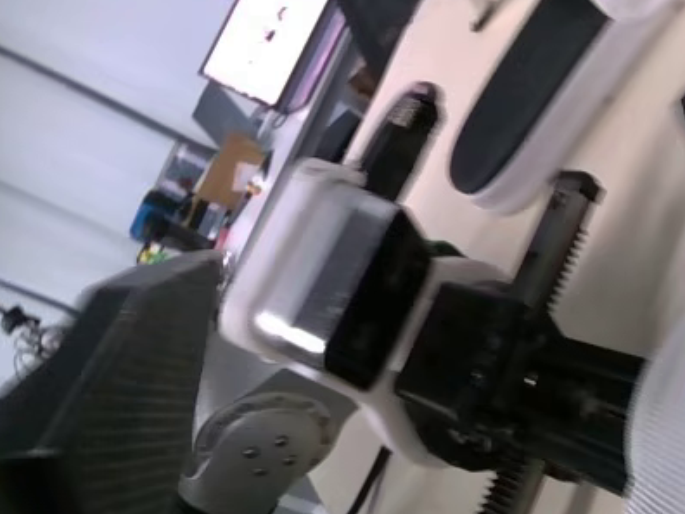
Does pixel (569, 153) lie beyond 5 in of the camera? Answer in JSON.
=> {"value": true}
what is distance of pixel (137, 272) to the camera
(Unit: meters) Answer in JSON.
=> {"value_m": 0.09}
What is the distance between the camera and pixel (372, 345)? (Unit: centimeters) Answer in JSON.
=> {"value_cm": 16}
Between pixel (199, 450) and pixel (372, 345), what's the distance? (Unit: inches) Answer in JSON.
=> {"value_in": 5}
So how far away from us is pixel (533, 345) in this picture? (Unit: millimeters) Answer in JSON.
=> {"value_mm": 172}
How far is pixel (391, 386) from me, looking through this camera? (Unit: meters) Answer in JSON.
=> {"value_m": 0.18}
